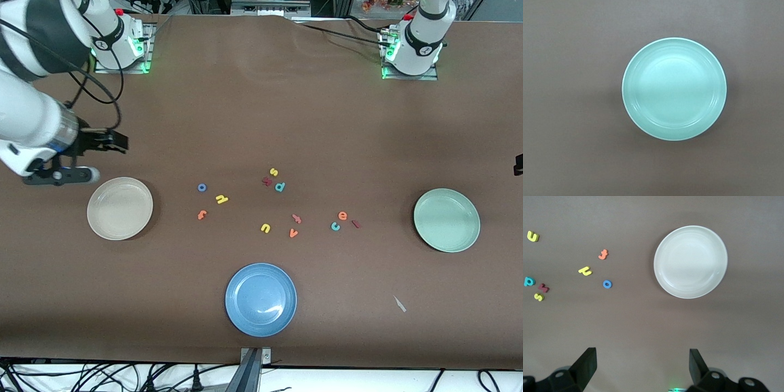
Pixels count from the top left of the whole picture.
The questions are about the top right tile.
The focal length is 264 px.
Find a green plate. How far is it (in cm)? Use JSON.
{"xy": [674, 90], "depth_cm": 51.6}
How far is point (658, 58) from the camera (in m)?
0.502
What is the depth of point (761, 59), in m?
0.503
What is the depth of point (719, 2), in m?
0.483
